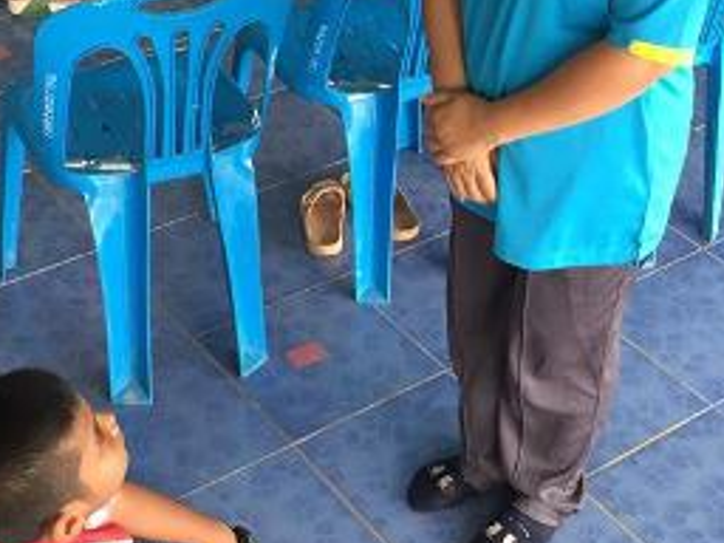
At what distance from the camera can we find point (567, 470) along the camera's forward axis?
7.05 ft

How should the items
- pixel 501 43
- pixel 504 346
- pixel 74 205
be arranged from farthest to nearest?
pixel 74 205 → pixel 504 346 → pixel 501 43

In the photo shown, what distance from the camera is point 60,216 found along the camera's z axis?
9.44ft

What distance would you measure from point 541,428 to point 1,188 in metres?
1.15

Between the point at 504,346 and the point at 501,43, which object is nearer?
the point at 501,43

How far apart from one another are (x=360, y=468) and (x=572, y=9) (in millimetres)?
1013

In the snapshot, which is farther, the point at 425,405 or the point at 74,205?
the point at 74,205

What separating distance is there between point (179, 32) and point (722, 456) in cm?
117

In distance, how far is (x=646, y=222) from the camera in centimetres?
177

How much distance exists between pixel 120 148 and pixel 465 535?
84 centimetres

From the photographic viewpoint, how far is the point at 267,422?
2.43 meters

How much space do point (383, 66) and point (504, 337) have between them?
2.27ft

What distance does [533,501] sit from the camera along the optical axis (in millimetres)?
2181

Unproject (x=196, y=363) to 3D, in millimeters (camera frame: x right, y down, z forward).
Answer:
(-300, 165, 2543)

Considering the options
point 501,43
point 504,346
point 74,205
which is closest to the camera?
point 501,43

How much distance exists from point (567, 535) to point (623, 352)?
1.56 feet

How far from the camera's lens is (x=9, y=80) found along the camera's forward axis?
3.24 m

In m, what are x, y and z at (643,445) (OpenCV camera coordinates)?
(0.49, 0.30, 2.42)

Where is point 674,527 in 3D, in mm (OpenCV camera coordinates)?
(506, 412, 2274)

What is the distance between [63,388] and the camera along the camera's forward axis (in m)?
1.41

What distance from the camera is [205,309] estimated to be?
105 inches

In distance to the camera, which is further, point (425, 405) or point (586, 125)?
point (425, 405)

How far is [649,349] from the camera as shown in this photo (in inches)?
103
